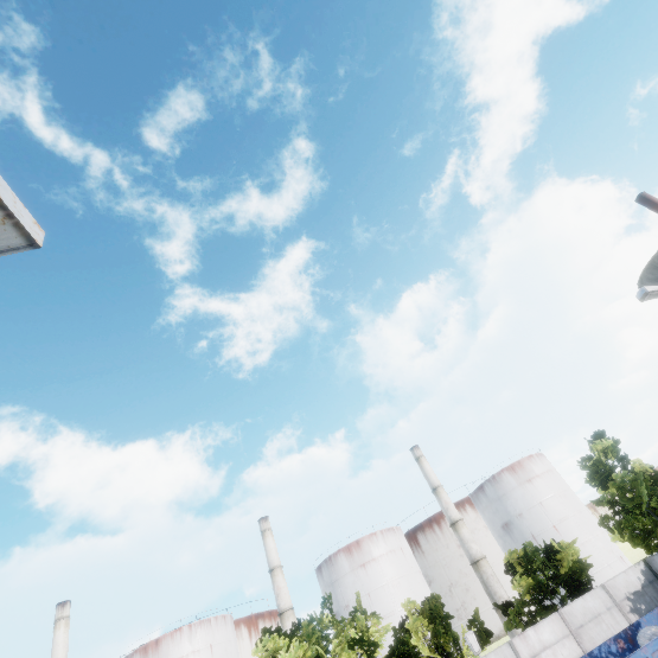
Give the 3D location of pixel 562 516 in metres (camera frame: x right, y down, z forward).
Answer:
(30.28, 24.12, 47.94)

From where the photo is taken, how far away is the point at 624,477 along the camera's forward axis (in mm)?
22508

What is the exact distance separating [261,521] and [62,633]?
24581 millimetres

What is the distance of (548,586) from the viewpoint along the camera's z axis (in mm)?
22383

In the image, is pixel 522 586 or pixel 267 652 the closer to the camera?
pixel 267 652

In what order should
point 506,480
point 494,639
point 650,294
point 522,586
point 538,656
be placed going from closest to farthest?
1. point 650,294
2. point 538,656
3. point 522,586
4. point 506,480
5. point 494,639

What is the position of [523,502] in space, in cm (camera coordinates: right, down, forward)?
(2626, 2318, 5009)

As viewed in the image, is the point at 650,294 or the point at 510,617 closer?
the point at 650,294

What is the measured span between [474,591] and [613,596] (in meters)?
68.2

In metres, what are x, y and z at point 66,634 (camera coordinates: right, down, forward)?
(-30.54, 35.91, 46.92)

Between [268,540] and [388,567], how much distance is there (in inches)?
639

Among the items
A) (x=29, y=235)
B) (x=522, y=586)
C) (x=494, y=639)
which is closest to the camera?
(x=29, y=235)

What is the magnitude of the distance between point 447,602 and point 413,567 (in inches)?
1526

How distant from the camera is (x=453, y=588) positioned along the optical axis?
7643cm

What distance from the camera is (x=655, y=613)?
1671cm

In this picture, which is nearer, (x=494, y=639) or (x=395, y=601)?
(x=395, y=601)

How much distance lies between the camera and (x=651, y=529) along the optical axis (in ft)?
68.7

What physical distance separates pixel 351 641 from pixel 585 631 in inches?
484

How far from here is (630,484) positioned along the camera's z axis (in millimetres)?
22332

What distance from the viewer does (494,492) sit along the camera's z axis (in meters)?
52.7

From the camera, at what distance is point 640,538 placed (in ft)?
70.9

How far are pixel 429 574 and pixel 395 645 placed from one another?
2763 inches

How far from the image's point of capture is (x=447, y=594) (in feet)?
251
